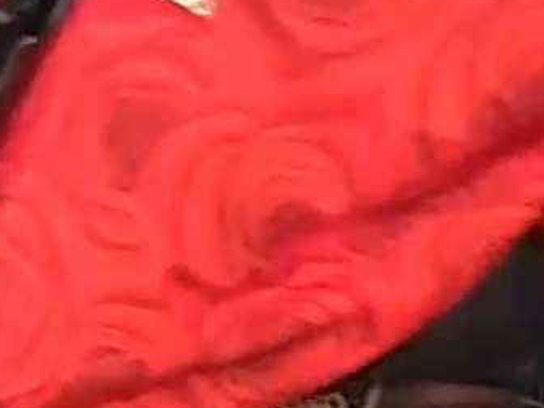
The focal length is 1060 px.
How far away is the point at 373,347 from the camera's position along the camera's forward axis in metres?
0.424

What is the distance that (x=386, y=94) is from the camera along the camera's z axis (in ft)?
1.234

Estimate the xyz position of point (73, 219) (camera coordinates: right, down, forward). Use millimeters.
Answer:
(-73, 6, 383)

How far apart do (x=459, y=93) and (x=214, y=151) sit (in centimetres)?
9.0

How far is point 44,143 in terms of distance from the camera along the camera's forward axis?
385 mm

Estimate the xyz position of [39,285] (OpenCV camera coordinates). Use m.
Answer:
(-0.086, 0.030, 0.386)

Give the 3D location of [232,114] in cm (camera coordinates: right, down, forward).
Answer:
(-1.5, -3.3, 38.6)

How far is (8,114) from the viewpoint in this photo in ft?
1.276

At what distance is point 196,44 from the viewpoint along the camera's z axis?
0.386 m

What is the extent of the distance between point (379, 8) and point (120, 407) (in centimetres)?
17.9

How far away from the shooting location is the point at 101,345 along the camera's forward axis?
0.385 m

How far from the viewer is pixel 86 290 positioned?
1.258 feet

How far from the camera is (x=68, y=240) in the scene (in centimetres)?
38.3

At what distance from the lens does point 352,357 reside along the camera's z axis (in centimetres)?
42.4
